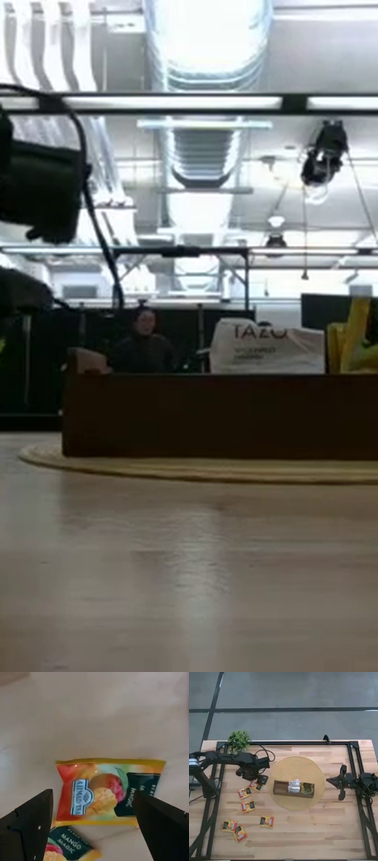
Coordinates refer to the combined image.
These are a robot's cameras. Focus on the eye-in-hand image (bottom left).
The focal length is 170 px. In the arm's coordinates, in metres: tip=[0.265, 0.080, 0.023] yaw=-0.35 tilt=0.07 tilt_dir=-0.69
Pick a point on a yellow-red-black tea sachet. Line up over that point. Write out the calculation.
Yellow-red-black tea sachet: pixel (107, 793)
Where the gripper would land: (91, 780)
Error right in the image ≈ 0.014 m
Error up in the image ≈ -0.011 m
Image right, in the arm's axes = (cos(yaw), sin(yaw)) = (cos(-0.35), sin(-0.35)) = (0.939, -0.343)
Image up, in the arm's axes = (-sin(yaw), cos(yaw)) = (0.343, 0.939)
Move = error right * image right + error up * image up = 0.014 * (0.939, -0.343) + (-0.011) * (0.343, 0.939) = (0.009, -0.015) m
New position = tip + move = (0.265, 0.080) + (0.009, -0.015) = (0.274, 0.065) m
Length of the move = sqrt(0.009^2 + (-0.015)^2) = 0.017 m
Lined up before moving (within 0.02 m)? 0.017 < 0.02, so yes
